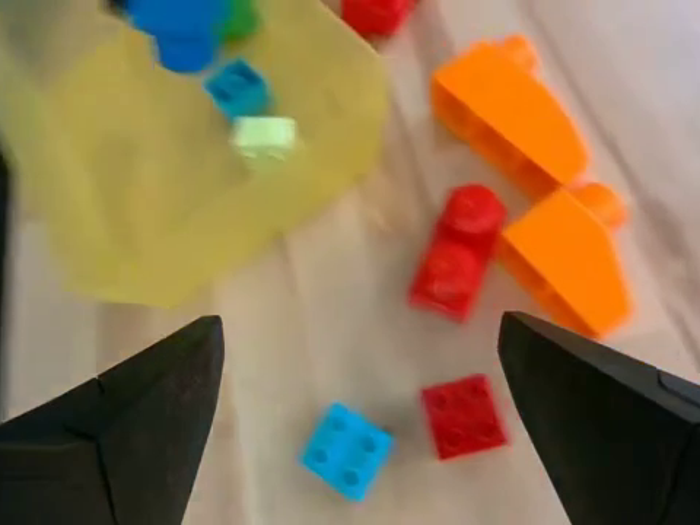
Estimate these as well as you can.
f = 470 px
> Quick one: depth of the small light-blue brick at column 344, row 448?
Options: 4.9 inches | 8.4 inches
8.4 inches
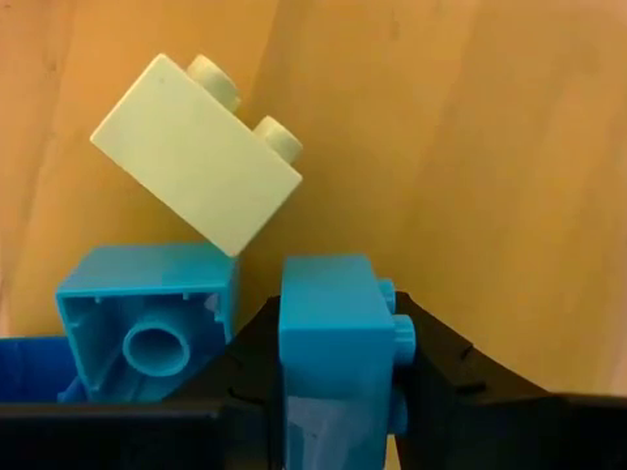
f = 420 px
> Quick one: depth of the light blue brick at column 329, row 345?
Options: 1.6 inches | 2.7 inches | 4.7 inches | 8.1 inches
2.7 inches
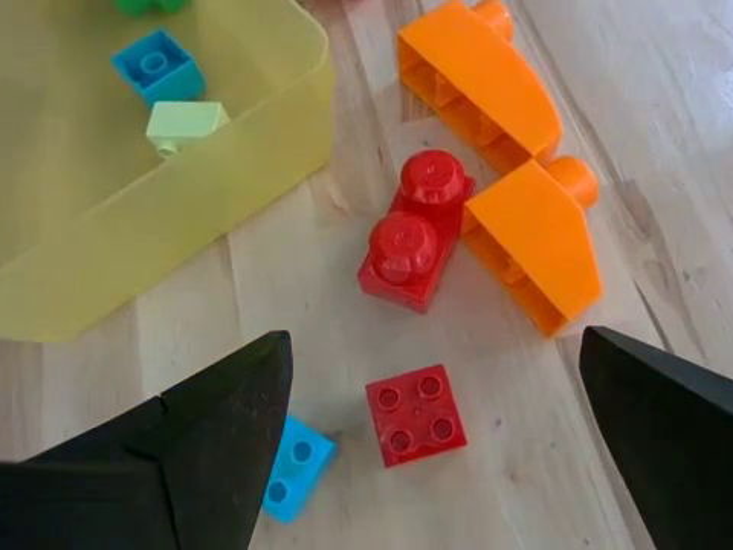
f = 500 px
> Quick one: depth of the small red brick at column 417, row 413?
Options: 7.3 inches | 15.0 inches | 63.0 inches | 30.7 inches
7.3 inches
